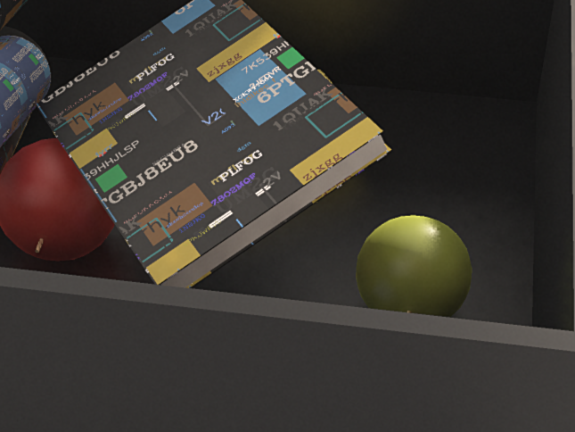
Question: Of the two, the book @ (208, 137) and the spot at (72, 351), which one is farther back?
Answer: The book @ (208, 137).

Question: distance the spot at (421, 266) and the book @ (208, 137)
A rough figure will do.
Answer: 148 millimetres.

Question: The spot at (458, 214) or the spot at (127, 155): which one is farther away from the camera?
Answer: The spot at (458, 214).

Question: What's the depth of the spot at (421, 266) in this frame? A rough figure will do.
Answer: 783 millimetres.

